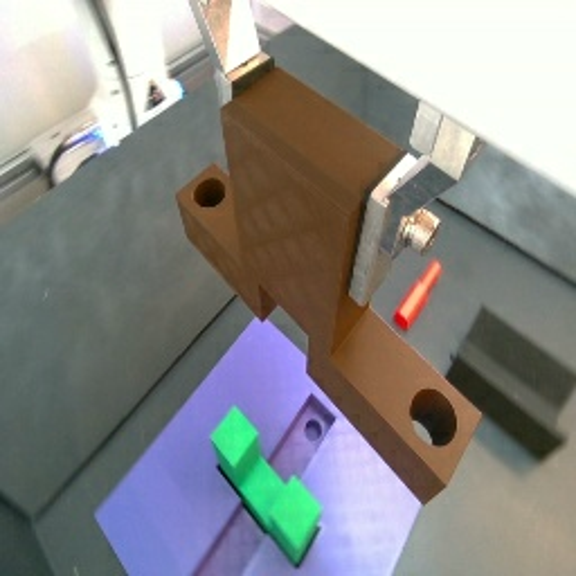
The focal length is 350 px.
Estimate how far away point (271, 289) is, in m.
0.19
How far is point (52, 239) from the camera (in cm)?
37.6
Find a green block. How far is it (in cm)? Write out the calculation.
Location: (235, 442)
Edge pixels: (218, 428), (253, 463)
Span in pixels = sqrt((253 - 218)**2 + (463 - 428)**2) = 49 px
Physical span ~ 4.2 cm
Depth = focal length * physical span / span in pixels = 350 * 4.2 / 49 = 30.0 cm
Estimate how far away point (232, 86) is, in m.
0.14
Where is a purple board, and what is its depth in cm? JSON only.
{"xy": [174, 507], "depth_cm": 32.9}
